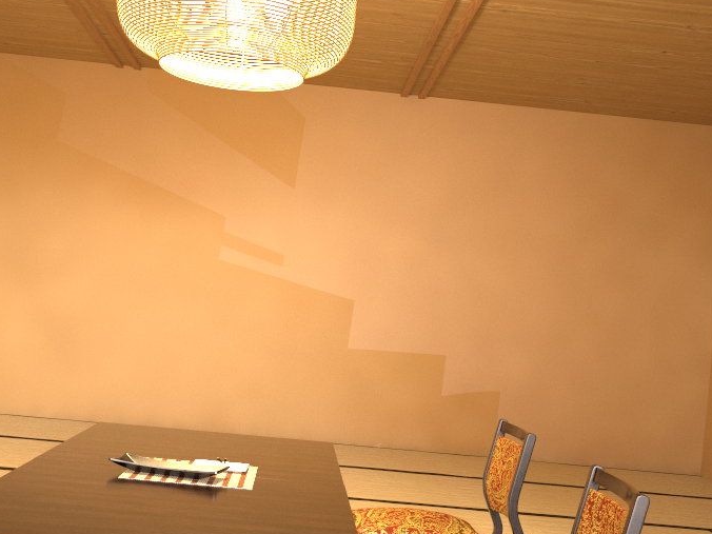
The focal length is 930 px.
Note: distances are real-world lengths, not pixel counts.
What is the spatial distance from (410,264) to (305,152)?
108 cm

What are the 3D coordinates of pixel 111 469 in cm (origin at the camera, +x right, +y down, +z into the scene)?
(-76, 63, 286)

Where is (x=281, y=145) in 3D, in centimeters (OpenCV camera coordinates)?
(-52, -85, 662)

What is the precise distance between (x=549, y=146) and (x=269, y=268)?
217 centimetres

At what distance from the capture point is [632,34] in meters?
4.98

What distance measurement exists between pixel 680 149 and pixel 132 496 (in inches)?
213

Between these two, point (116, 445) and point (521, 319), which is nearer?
point (116, 445)

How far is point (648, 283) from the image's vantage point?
6.73 m

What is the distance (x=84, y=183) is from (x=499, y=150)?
2928 millimetres

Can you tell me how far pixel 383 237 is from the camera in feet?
21.8

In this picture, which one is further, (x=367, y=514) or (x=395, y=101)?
(x=395, y=101)

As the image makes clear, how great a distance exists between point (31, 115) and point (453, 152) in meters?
2.96

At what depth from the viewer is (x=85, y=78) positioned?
6.55 m

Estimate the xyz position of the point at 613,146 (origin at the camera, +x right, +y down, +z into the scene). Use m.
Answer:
(1.83, -0.85, 6.76)

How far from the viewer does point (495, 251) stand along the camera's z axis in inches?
263

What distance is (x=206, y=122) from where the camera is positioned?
6.59 metres

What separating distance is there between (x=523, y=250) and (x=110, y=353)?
118 inches

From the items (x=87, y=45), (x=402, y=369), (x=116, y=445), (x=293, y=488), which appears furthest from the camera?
(x=402, y=369)

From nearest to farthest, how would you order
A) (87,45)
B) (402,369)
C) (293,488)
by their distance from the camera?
(293,488), (87,45), (402,369)

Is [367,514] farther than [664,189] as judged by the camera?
No

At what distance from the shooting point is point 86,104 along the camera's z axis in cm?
655

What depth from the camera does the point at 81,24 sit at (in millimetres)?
5678

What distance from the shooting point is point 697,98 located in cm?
612
